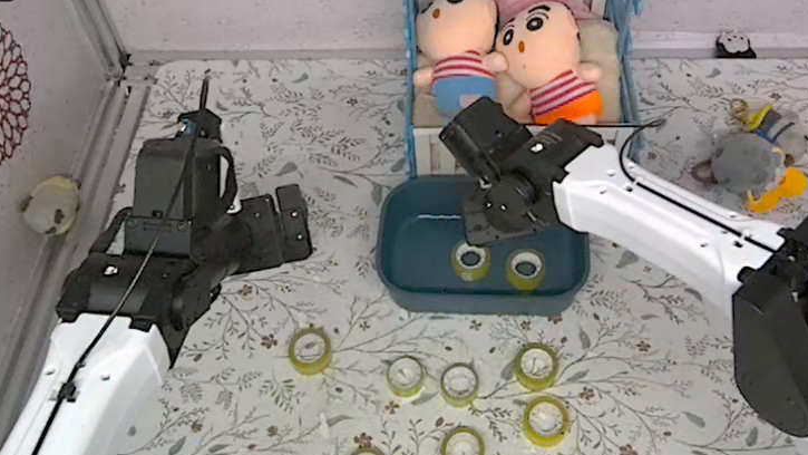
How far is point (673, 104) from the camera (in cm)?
118.9
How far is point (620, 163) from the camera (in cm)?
66.3
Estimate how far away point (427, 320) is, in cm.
97.0
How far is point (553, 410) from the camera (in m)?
0.89
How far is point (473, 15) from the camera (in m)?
1.08
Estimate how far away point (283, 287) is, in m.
1.00
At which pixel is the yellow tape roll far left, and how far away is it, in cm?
(310, 350), 94.5 cm
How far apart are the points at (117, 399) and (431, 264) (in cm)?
53.0
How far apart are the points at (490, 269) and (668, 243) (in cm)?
42.0
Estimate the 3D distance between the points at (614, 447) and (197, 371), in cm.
46.7
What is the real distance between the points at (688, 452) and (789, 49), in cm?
66.6
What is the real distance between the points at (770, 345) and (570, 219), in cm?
19.4
